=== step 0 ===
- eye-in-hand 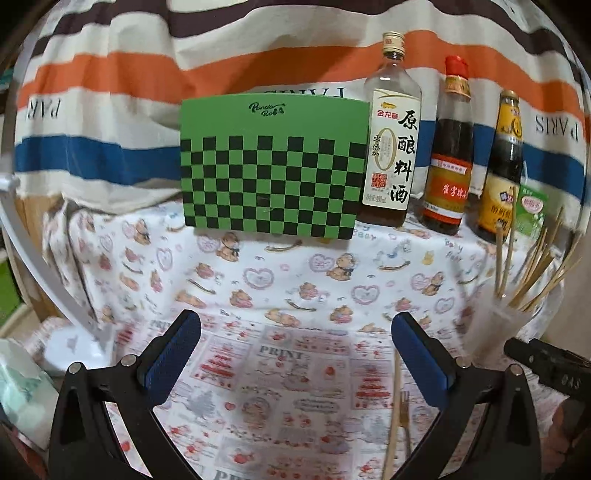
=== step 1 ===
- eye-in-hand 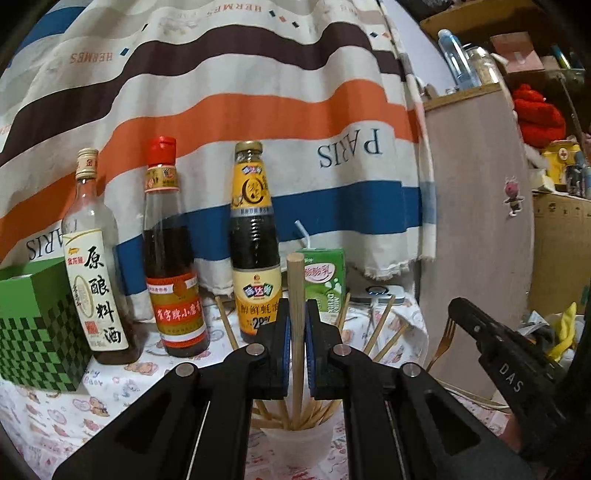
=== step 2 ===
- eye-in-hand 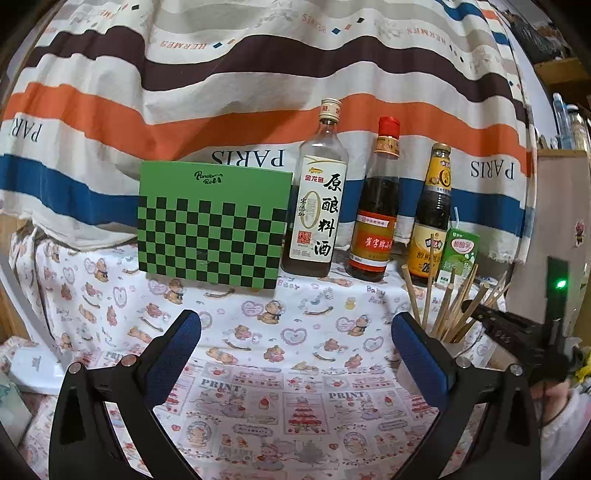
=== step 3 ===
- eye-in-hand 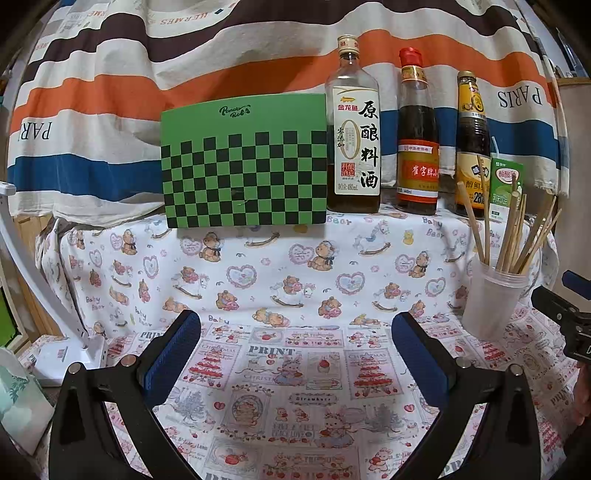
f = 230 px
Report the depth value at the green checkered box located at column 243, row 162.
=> 0.204 meters
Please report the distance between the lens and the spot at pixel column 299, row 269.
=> 0.266 meters
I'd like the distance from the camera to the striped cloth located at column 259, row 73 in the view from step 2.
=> 0.250 meters
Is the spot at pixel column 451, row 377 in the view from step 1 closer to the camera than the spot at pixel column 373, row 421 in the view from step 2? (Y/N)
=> N
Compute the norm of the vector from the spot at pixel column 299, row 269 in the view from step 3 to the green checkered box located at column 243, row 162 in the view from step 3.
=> 0.136 meters
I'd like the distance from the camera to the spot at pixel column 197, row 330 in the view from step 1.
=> 0.237 meters
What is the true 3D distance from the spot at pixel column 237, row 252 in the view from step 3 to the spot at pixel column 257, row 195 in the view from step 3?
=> 0.075 meters
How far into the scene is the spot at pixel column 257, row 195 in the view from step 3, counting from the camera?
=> 0.216 meters
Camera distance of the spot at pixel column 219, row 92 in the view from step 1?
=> 0.221 meters
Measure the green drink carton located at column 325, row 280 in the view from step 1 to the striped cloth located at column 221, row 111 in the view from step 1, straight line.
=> 0.251 meters
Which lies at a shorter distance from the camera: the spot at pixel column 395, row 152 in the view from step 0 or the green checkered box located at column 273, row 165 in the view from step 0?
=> the green checkered box located at column 273, row 165 in the view from step 0
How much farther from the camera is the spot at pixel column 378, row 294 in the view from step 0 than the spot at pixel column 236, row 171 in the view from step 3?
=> 0.062 meters
